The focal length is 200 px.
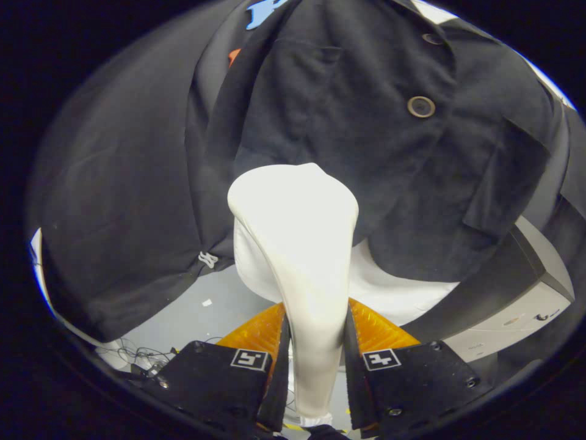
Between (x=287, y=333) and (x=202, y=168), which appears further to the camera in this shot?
(x=202, y=168)

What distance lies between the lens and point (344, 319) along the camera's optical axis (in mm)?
103

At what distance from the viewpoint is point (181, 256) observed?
111.2 centimetres

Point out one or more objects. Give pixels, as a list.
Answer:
- pale box (526, 305)
- round button (421, 107)
- jacket (352, 122)
- steamer (301, 244)

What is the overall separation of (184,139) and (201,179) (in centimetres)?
25.4

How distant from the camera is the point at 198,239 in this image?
1166 millimetres

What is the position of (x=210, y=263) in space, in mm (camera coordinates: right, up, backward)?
(-568, -330, -1258)

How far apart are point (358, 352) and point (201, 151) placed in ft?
3.200

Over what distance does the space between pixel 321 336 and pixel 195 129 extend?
962 millimetres

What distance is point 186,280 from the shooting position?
112.4 centimetres

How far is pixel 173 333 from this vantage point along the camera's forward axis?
30.65 inches

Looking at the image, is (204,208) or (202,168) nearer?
(202,168)

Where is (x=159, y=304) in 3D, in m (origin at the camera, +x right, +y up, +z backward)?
(-0.863, -0.572, -0.935)

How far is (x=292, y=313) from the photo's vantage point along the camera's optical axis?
0.348ft

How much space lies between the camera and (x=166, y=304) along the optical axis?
3.170ft

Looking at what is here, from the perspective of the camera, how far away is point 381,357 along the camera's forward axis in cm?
5.4

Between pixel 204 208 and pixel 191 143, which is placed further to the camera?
pixel 204 208
